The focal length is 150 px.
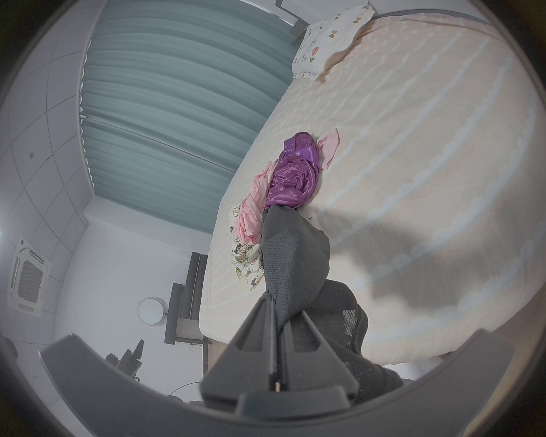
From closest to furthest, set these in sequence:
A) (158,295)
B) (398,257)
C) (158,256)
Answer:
(398,257) < (158,295) < (158,256)

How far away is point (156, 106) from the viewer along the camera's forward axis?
1.071m

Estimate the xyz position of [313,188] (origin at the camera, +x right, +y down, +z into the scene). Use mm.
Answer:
(89, -64, 305)

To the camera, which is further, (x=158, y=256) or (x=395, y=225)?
(x=158, y=256)

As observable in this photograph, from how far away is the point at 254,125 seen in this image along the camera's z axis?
141.9 centimetres

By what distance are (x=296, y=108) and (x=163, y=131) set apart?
1641mm

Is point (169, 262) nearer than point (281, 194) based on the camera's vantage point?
No

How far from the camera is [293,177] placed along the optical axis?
349 millimetres

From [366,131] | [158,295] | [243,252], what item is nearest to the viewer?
[366,131]

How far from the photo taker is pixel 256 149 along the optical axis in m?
1.012

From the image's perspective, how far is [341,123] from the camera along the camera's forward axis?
295 mm

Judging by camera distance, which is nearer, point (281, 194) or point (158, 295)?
point (281, 194)

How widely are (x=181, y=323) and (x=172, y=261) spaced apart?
115.2 cm

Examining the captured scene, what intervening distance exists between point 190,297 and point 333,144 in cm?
277.9

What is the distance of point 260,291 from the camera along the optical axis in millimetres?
385

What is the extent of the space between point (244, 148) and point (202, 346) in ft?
10.337

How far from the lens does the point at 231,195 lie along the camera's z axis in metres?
1.254

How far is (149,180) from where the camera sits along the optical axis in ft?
5.861

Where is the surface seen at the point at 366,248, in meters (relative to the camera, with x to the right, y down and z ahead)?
(0.133, 0.041, 0.184)

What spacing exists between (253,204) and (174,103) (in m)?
1.672

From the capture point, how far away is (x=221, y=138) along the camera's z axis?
150.5 cm

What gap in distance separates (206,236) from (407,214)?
3.123m

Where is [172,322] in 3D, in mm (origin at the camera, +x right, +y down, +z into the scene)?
(-1559, 1618, 1733)
